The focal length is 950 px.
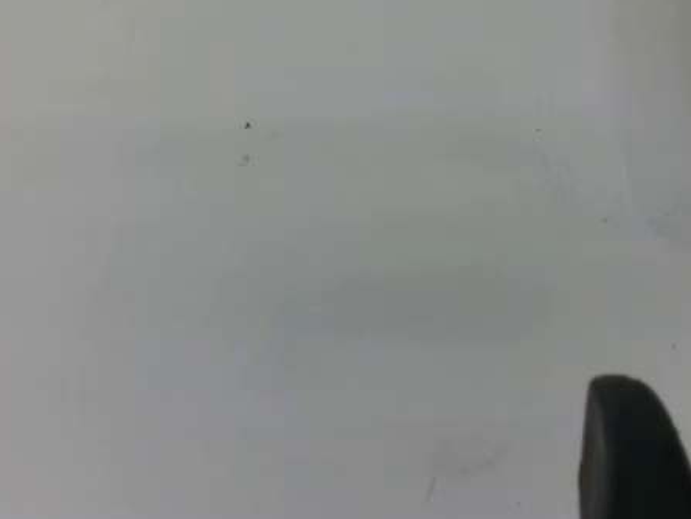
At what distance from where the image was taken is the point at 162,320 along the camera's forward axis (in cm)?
46.7

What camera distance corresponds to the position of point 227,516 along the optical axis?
0.428 meters

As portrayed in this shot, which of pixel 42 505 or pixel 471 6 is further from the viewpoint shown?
pixel 471 6

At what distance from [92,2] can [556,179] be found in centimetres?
28.2

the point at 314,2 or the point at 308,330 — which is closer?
the point at 308,330

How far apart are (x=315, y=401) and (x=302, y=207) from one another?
10.2cm

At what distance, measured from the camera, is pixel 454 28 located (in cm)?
52.8

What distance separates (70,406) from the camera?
45.3 centimetres

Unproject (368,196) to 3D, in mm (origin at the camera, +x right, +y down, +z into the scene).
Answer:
(12, -32, 488)

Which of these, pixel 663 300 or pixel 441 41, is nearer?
pixel 663 300

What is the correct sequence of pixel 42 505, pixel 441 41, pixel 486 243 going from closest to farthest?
pixel 42 505
pixel 486 243
pixel 441 41

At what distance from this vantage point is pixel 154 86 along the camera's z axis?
0.523 meters

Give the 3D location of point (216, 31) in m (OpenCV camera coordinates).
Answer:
(-0.072, -0.128, 0.536)

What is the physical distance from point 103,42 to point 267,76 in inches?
3.77

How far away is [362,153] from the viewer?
499 millimetres

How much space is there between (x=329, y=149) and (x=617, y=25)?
177mm

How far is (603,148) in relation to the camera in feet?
1.611

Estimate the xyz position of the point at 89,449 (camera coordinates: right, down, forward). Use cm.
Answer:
(-11.6, 8.6, 44.4)

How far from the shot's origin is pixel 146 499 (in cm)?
43.3

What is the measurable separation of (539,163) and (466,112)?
4.9 cm

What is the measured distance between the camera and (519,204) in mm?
480

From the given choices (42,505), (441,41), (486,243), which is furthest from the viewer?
(441,41)

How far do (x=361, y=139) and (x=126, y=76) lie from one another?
0.135 m
